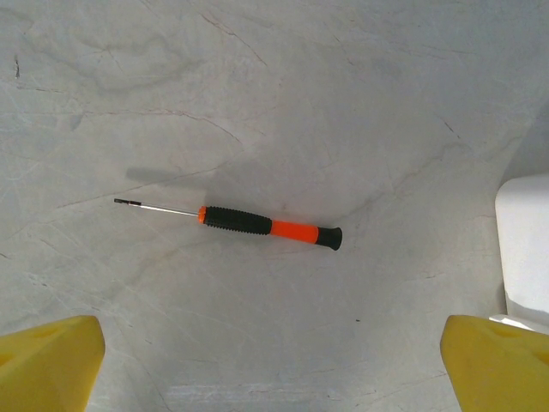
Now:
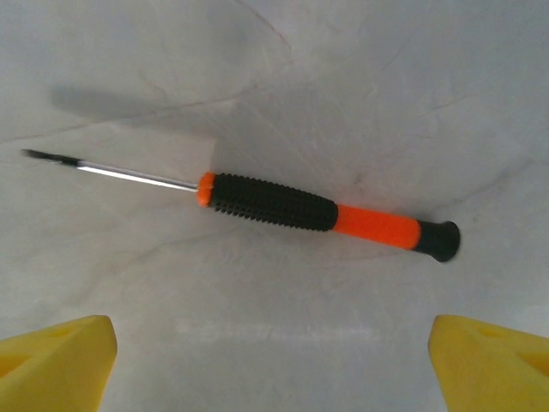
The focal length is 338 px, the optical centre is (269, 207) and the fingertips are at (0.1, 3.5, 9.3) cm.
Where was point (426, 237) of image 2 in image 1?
[321, 235]
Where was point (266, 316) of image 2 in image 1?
[239, 290]
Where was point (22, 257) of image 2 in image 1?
[106, 257]
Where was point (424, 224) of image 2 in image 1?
[320, 229]
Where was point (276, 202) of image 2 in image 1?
[238, 219]
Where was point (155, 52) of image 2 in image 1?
[175, 150]
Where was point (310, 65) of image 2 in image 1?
[252, 151]
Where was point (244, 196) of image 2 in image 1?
[222, 216]
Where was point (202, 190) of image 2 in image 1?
[200, 215]
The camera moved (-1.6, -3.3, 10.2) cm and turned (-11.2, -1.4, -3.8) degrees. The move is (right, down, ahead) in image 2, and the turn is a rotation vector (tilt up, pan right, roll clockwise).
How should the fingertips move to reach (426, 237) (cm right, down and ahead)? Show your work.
Match in image 1: (321, 235)
Lens distortion: small
With the camera's turn undone = (321, 235) rotated by (11.2, 1.4, 3.8) degrees = (330, 172)
Shift in x = 330 - 426 = -96 px
Pixels from centre = 330 - 269 = 61 px
Depth = (focal length * move right - pixels from centre * move ahead) / shift = (338 * (-1.6) - 61 * 10.2) / (-96) = (-540.8 - 622.2) / (-96) = -1163 / (-96) = 12.1 cm
Right of the camera = (x - centre x) * depth / focal length = (426 - 269) * 12.1 / 338 = 5.6 cm
Down from the camera = (y - centre y) * depth / focal length = (237 - 207) * 12.1 / 338 = 1.1 cm
Offset = (right, down, depth) - fingertips = (5.6, 1.1, 12.1) - (0.1, 3.5, 9.3) = (5.5, -2.4, 2.8) cm
Would closing now pinch that exact spot? no
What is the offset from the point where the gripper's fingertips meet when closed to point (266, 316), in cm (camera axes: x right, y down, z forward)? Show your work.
Match in image 1: (239, 290)
Lens distortion: small
With the camera's turn undone = (239, 290) rotated by (11.2, 1.4, 3.8) degrees = (245, 220)
Shift in y = 220 - 316 = -96 px
Pixels from centre = 220 - 207 = 13 px
Depth = (focal length * move down - pixels from centre * move ahead) / shift = (338 * (-3.3) - 13 * 10.2) / (-96) = (-1115.4 - 132.6) / (-96) = -1248 / (-96) = 13.0 cm
Right of the camera = (x - centre x) * depth / focal length = (266 - 269) * 13.0 / 338 = -0.1 cm
Down from the camera = (y - centre y) * depth / focal length = (316 - 207) * 13.0 / 338 = 4.2 cm
Offset = (right, down, depth) - fingertips = (-0.1, 4.2, 13.0) - (0.1, 3.5, 9.3) = (-0.2, 0.7, 3.7) cm
Would closing now pinch that exact spot? no
